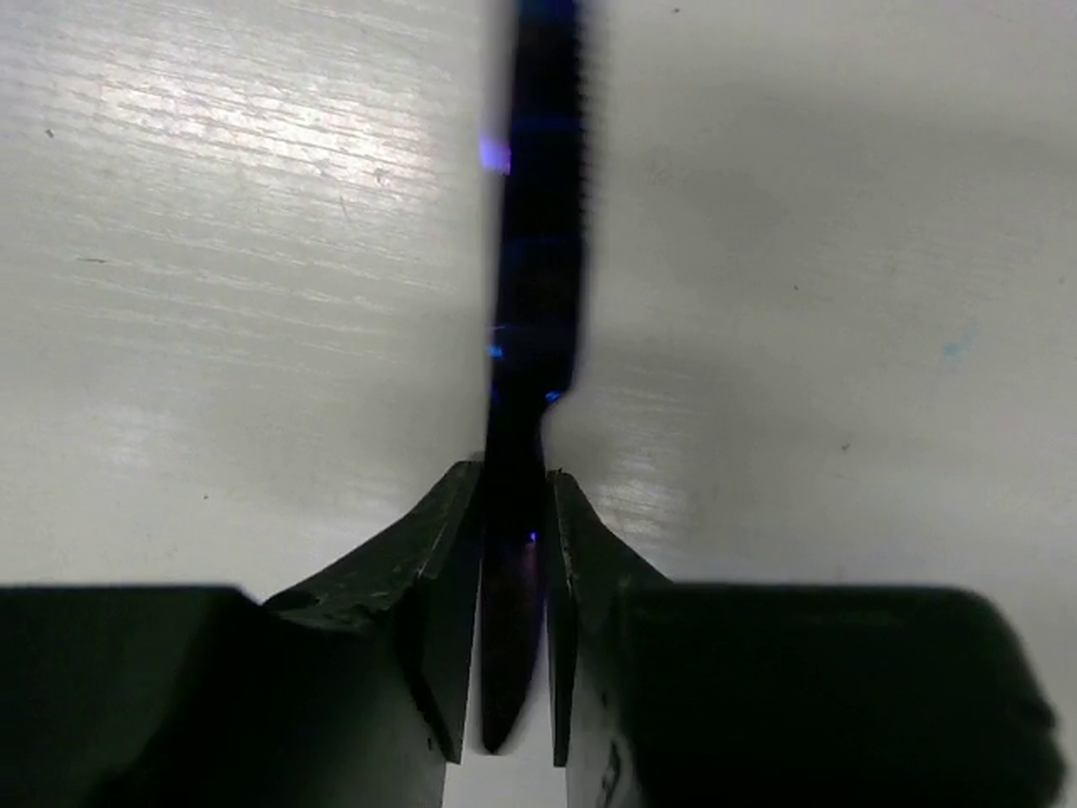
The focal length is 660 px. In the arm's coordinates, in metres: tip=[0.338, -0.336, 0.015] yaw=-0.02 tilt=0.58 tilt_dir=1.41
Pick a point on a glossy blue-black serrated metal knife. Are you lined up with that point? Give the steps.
Glossy blue-black serrated metal knife: pixel (535, 155)
Spot straight below the gripper: (511, 484)
Error right in the image ≈ 0.006 m
Error up in the image ≈ 0.069 m
Image right, in the arm's axes = (cos(yaw), sin(yaw)) = (cos(-0.02), sin(-0.02)) = (1.000, -0.020)
Image up, in the arm's axes = (-sin(yaw), cos(yaw)) = (0.020, 1.000)
Move = error right · image right + error up · image up = 0.006 · (1.000, -0.020) + 0.069 · (0.020, 1.000) = (0.007, 0.069) m
Goal = tip + move = (0.338, -0.336) + (0.007, 0.069) = (0.345, -0.267) m
Distance to move = √(0.007² + 0.069²) = 0.069 m
Lined up (within 0.02 m)? 0.069 ≥ 0.02, so no
